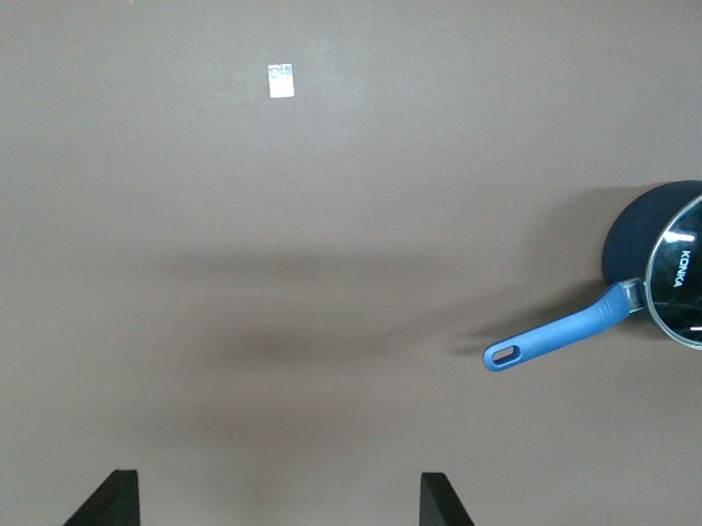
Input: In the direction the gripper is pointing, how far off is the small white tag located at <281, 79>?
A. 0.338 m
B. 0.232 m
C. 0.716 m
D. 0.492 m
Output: A
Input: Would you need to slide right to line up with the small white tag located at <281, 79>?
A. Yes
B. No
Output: B
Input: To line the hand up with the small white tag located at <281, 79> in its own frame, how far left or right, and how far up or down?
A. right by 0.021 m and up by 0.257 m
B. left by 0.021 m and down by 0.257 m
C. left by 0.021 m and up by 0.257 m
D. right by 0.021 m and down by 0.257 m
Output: C
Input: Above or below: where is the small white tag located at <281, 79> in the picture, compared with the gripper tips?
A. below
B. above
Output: B
